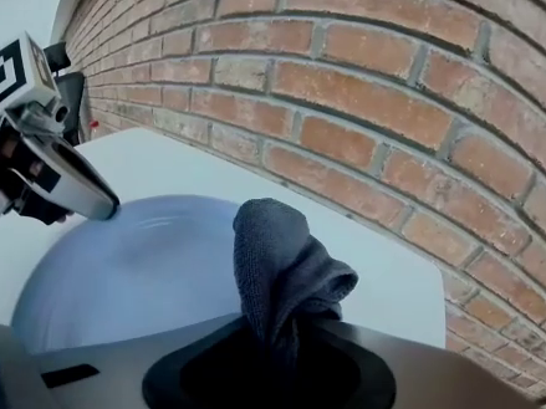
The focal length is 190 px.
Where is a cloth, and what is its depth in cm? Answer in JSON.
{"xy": [290, 281], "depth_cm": 9.4}
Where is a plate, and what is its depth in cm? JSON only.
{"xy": [146, 270], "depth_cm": 16.3}
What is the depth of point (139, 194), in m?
0.258
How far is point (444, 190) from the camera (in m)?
0.182
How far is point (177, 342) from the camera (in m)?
0.064
